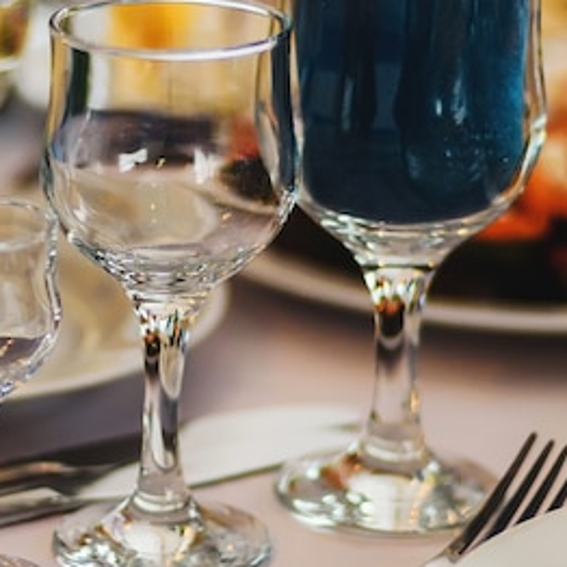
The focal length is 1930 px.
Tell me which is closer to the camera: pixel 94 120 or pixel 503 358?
pixel 94 120

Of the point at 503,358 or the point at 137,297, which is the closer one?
the point at 137,297

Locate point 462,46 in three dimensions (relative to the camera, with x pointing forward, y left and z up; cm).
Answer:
(68, -6, 8)

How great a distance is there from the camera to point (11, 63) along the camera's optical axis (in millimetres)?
870

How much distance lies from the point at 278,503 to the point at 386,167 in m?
0.14

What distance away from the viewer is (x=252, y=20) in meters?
0.68

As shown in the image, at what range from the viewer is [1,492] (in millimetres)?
727

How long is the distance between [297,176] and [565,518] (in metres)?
0.15

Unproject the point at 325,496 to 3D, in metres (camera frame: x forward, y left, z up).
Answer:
(0.75, -0.02, -0.08)

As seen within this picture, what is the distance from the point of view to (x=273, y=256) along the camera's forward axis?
3.21 feet

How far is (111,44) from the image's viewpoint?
0.69 m

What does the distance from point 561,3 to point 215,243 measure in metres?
0.84

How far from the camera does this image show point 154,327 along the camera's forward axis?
68 centimetres

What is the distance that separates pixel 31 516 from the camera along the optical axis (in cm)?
72

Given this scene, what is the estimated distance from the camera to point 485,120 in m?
0.70

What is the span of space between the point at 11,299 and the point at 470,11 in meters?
0.19

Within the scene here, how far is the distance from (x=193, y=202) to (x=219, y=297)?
0.81 ft

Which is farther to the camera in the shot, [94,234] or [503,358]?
[503,358]

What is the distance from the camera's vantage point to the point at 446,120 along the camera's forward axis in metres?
0.69

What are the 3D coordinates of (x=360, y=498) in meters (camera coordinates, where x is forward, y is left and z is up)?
(0.74, -0.03, -0.08)

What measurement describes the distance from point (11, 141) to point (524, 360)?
0.44 meters
